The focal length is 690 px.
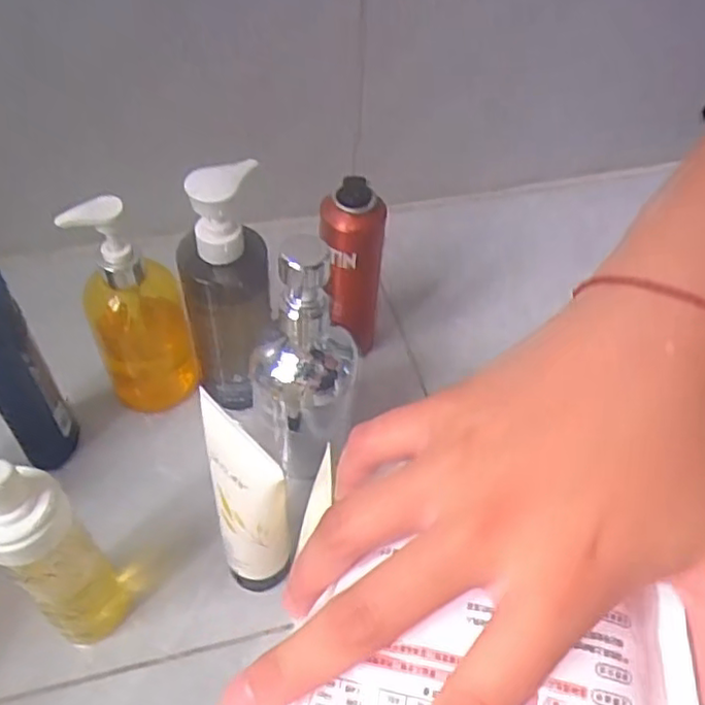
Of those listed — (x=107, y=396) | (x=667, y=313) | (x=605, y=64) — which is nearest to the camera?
(x=667, y=313)

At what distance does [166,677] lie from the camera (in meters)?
0.437

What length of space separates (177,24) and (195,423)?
1.047ft

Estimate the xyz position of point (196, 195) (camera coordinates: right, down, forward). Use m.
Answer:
(-0.093, -0.094, 0.411)

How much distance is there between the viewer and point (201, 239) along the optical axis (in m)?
0.443

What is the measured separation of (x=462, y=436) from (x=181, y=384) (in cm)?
39.3

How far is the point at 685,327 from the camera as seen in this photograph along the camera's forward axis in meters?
0.183

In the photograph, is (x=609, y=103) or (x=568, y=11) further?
(x=609, y=103)

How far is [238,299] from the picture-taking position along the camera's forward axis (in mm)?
471

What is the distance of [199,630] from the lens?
0.456 metres

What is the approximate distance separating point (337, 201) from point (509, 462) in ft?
1.079

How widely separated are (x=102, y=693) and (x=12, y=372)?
210 mm

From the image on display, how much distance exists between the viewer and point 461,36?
24.86 inches

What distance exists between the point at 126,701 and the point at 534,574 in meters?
0.349

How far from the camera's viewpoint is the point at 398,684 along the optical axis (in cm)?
20.1

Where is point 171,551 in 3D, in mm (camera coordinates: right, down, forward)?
(-128, 141, 488)

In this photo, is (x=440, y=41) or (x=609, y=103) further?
(x=609, y=103)

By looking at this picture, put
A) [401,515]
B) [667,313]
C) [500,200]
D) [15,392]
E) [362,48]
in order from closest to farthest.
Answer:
1. [667,313]
2. [401,515]
3. [15,392]
4. [362,48]
5. [500,200]

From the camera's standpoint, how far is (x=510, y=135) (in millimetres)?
819

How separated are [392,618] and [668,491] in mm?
81

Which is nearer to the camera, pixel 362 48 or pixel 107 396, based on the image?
pixel 107 396

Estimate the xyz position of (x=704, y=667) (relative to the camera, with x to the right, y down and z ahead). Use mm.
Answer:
(97, 87, 190)

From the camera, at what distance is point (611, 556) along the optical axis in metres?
0.178
